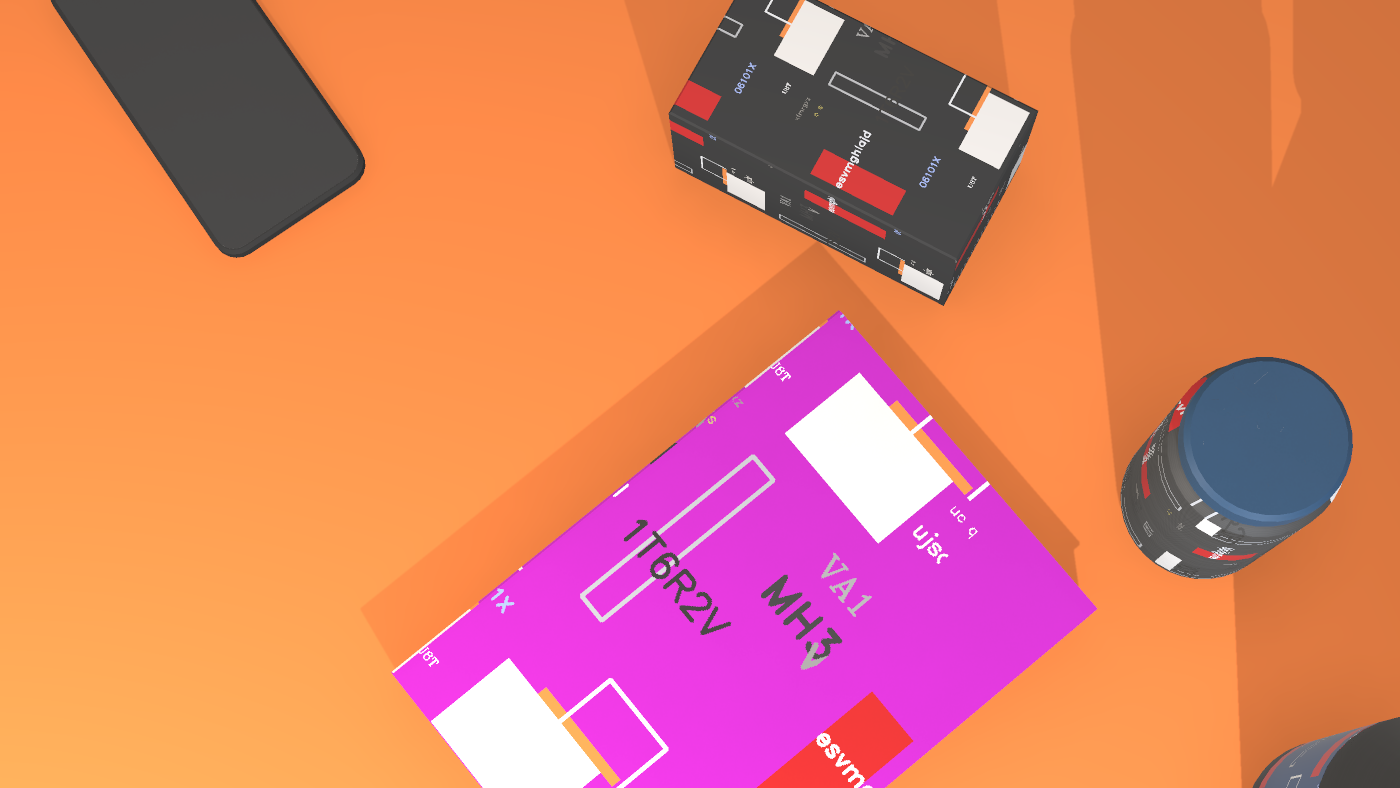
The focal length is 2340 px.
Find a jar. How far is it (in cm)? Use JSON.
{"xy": [1236, 467], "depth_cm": 80.0}
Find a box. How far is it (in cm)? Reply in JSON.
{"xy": [850, 138], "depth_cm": 89.8}
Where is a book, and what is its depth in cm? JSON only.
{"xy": [757, 603], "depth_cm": 90.8}
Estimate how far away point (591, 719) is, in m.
0.900
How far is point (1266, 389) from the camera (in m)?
0.805
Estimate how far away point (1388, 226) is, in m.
0.958
